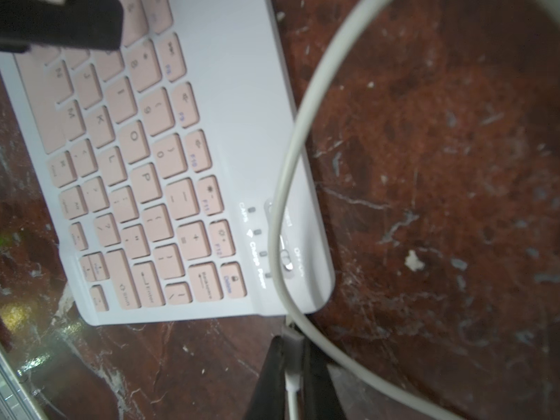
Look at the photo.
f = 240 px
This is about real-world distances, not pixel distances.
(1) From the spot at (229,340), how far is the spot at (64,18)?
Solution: 0.121 m
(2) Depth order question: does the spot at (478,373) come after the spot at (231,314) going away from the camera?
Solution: no
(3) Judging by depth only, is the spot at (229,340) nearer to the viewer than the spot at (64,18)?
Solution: no
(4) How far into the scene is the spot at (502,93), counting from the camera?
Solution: 0.060 m
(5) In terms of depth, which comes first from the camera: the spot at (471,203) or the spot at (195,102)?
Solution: the spot at (471,203)
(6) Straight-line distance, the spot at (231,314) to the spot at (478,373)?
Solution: 0.091 m
